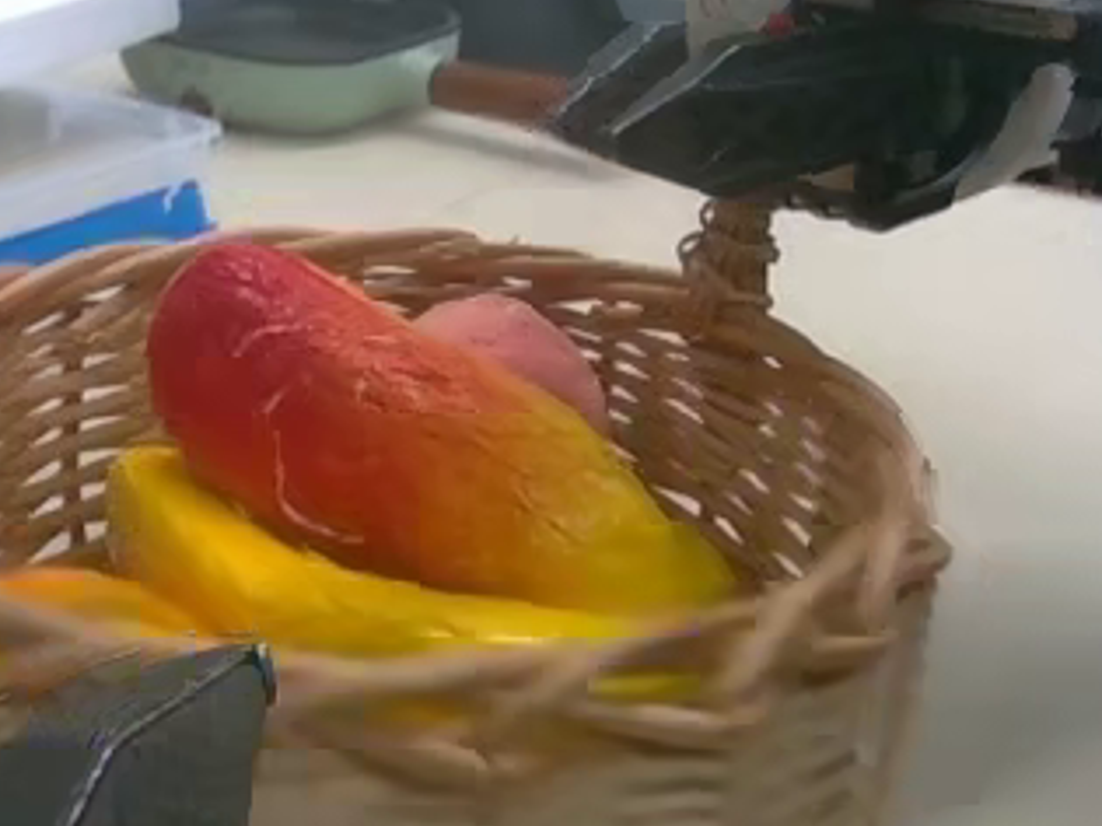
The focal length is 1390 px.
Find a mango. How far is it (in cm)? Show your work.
Pixel: (365, 439)
Opposite edges: (375, 573), (491, 361)
Apparent size = √((491 − 375)² + (573 − 361)²) = 242 px
Actual size ≈ 4.4 cm
Depth = focal length × actual size / apparent size = 1390 × 4.4 / 242 = 25.3 cm
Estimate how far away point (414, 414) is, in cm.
24.2
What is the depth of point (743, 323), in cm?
28.8
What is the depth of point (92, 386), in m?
0.285
